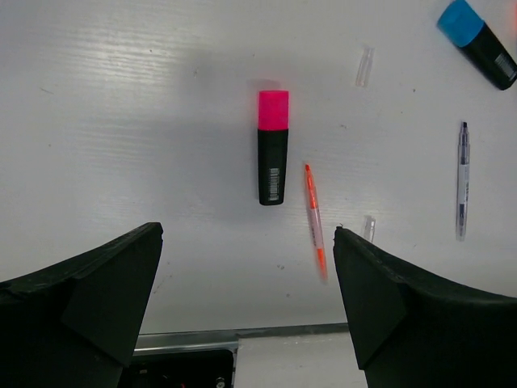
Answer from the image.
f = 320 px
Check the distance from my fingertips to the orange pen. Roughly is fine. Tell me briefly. approx 20 centimeters
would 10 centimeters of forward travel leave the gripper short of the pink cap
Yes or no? Yes
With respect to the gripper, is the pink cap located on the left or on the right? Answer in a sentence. I'm going with right.
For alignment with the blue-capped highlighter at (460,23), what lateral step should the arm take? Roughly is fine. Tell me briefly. 18 centimeters to the right.
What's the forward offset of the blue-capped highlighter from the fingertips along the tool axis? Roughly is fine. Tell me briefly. Approx. 21 centimeters.
